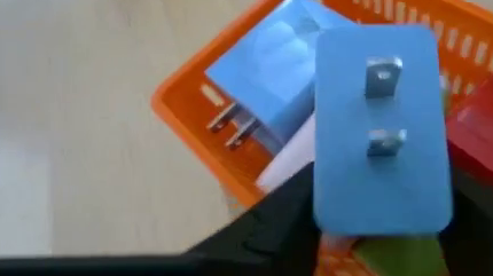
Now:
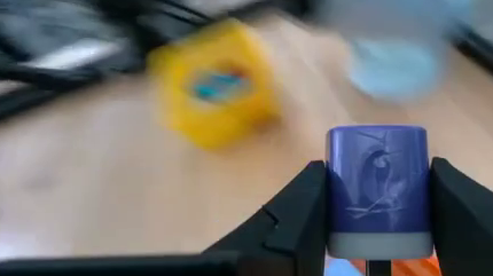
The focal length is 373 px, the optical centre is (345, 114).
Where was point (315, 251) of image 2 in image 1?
on the gripper
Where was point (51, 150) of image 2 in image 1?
out of view
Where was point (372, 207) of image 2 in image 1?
moved
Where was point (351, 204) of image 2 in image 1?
moved
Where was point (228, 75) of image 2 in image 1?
out of view
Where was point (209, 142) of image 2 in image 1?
out of view
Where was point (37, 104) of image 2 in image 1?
out of view
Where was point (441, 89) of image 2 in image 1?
out of view
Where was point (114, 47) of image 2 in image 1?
out of view
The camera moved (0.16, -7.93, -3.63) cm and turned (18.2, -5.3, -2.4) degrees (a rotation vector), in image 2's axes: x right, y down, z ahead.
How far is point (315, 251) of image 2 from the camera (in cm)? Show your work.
Match in image 1: it moves with the camera, so can't triangulate
Depth ≈ 7.8 cm
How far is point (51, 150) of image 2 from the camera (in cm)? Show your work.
Match in image 1: out of view, so can't triangulate
Depth ≈ 46.9 cm
